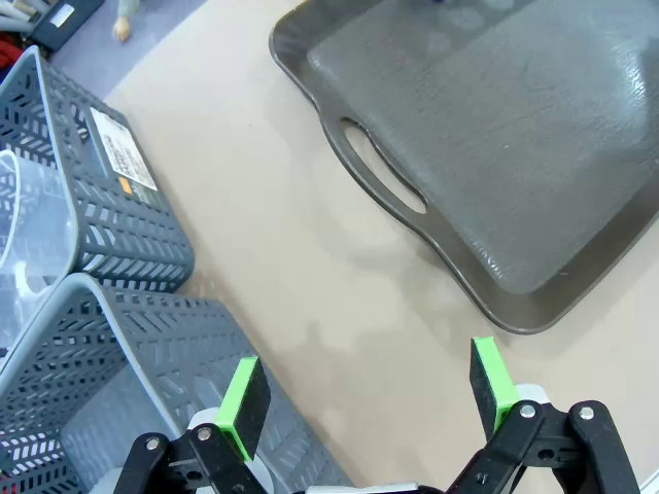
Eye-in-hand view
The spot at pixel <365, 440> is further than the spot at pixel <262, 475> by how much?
0.079 meters
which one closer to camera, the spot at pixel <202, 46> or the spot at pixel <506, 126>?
the spot at pixel <506, 126>
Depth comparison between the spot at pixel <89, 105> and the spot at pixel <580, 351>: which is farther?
the spot at pixel <89, 105>
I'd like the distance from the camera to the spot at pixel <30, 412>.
0.222 meters
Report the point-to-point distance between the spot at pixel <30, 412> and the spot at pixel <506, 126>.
0.439 meters
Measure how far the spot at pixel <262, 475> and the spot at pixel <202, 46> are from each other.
0.348 meters
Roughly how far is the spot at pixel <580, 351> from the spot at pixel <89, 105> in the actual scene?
0.416 meters
